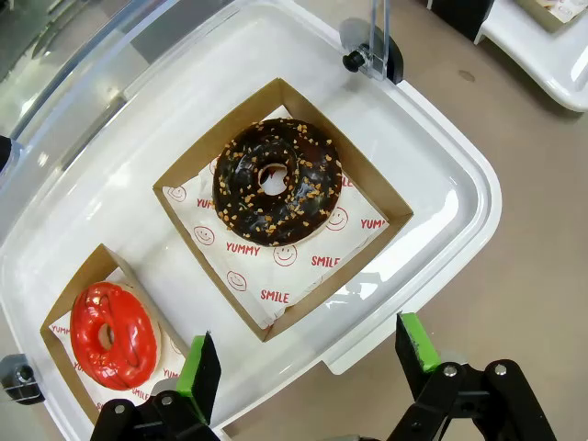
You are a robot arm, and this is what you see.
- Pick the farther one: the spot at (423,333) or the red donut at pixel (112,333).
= red donut at pixel (112,333)
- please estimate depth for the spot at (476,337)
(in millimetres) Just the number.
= 217
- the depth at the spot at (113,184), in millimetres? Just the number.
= 279
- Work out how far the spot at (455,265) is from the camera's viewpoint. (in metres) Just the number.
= 0.203
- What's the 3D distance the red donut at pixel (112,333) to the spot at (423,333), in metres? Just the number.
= 0.240
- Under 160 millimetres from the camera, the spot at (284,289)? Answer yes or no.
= No.
